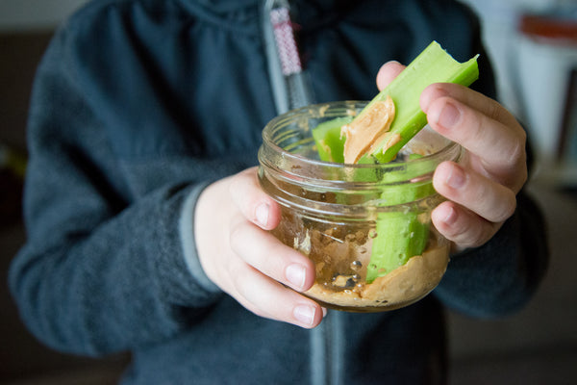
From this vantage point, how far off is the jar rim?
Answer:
26.8 centimetres.
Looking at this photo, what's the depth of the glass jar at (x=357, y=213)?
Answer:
27.4 centimetres.
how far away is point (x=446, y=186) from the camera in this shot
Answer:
25.5 centimetres.
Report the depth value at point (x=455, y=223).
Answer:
26.9 centimetres.
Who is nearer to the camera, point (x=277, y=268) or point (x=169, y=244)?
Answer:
Point (x=277, y=268).
